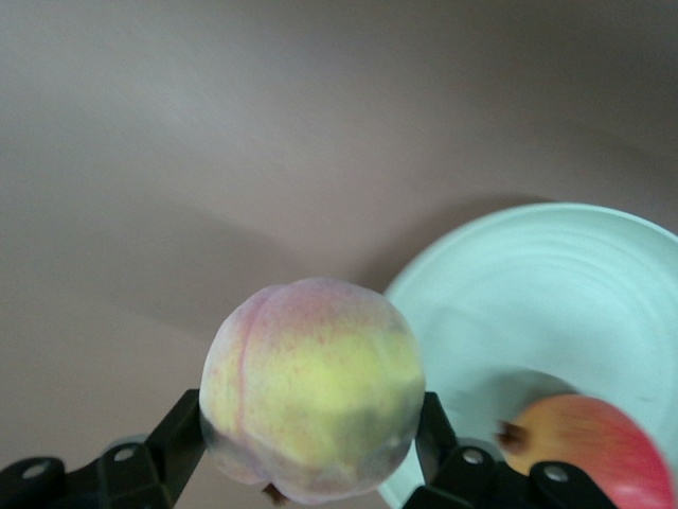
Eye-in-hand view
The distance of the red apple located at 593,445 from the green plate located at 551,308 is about 7.8 cm.
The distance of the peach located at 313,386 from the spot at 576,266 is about 19.9 cm.
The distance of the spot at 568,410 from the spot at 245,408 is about 19.4 cm.
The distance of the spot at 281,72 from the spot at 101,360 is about 22.2 cm.
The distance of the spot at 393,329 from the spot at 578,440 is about 15.2 cm.
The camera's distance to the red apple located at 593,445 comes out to 21.4 cm.
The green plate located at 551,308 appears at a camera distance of 25.3 cm.
